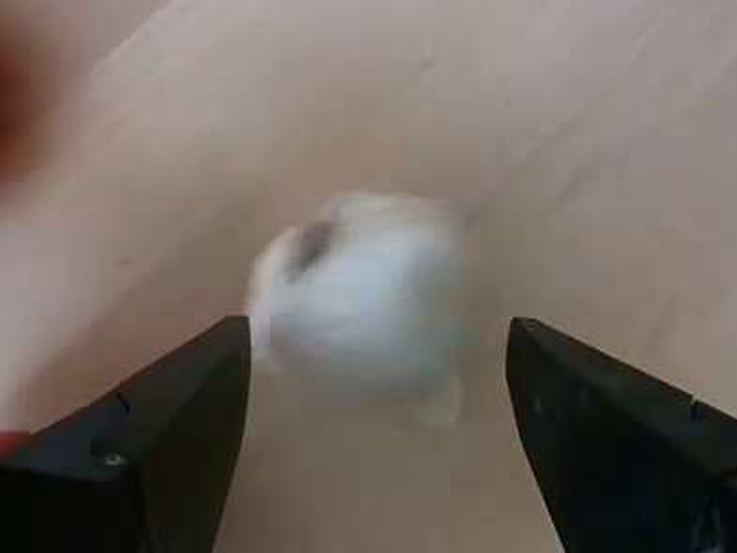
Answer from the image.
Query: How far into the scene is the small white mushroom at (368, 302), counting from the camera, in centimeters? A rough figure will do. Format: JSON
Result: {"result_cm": 14}
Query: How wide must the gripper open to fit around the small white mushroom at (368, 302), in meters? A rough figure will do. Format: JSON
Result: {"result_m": 0.05}
